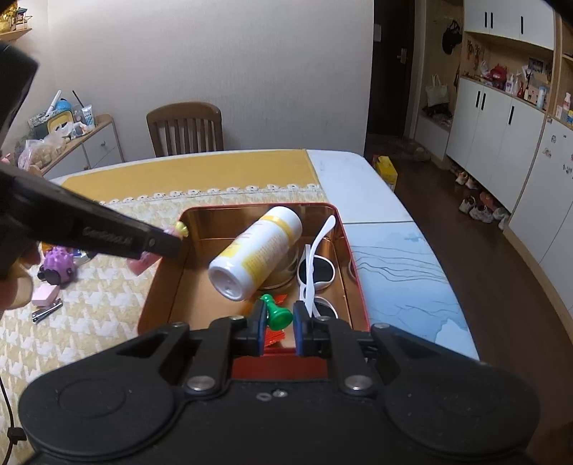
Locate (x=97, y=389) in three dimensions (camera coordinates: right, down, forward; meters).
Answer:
(-0.043, 0.034, 0.045)

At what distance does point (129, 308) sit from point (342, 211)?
0.328m

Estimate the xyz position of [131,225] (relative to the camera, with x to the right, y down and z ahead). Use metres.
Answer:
(-0.074, -0.009, 0.118)

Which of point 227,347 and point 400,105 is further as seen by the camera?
point 400,105

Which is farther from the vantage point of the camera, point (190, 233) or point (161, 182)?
point (161, 182)

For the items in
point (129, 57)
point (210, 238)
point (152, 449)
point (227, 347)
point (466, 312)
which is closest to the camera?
point (152, 449)

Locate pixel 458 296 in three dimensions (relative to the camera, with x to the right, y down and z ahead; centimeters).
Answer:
(90.8, 26.8, 112.7)

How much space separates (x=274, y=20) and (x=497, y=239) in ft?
6.292

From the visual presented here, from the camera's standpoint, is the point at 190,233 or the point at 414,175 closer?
the point at 190,233

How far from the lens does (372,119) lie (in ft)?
8.494

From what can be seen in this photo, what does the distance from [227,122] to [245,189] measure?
88.2cm

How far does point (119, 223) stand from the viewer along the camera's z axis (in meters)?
0.110

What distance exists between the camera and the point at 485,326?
0.974 metres

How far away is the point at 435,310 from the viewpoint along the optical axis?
0.261 m

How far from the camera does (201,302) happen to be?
276 mm

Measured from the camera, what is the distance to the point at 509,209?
4.592 feet

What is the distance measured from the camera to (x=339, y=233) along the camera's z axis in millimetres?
284

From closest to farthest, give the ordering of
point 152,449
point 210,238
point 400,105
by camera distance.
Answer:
point 152,449 < point 210,238 < point 400,105

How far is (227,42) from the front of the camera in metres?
0.906

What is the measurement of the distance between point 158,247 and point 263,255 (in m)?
0.105

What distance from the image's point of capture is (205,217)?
31.6 centimetres

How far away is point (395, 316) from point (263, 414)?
0.253 metres

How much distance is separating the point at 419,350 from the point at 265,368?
5.62 inches
